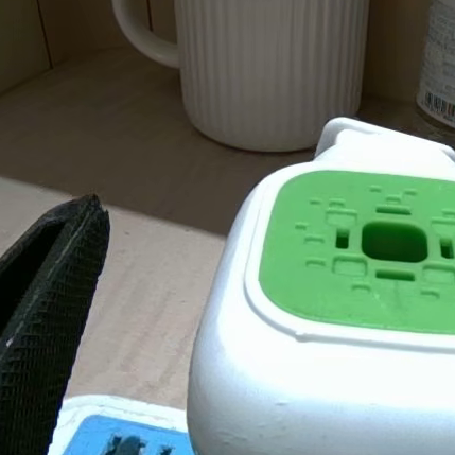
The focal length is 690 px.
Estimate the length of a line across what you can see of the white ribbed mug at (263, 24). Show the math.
Physical span ≈ 12.5 cm
Endpoints: (115, 13), (365, 33)
Span in the image = sqrt((365 - 115)^2 + (33 - 13)^2) = 251 px
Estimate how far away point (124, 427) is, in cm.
15.9
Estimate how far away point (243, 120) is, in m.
0.320
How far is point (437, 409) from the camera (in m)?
0.072
